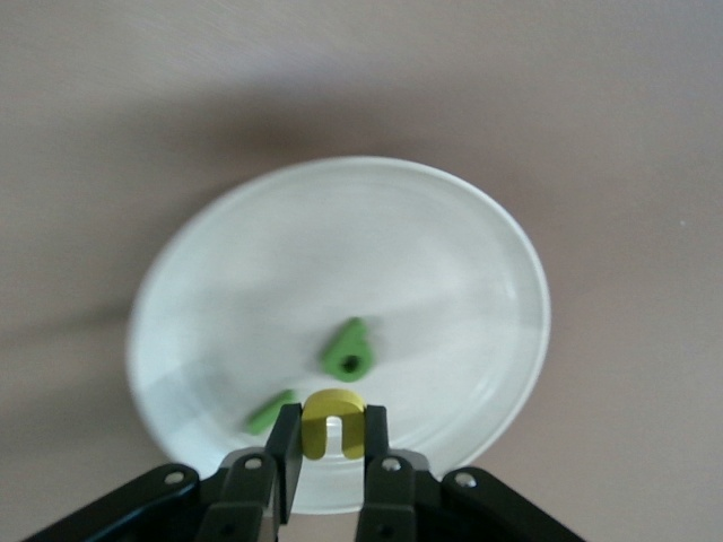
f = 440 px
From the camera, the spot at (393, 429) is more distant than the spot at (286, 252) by 2.0 inches.
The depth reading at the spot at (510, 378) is 9.4 inches.
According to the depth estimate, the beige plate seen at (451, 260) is 8.6 inches from the camera.
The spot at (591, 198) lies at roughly 8.8 inches from the camera.
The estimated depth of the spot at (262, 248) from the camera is 7.9 inches.
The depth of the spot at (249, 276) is 8.0 inches.
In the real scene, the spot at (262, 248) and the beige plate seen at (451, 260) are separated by 3.6 inches, point to point.
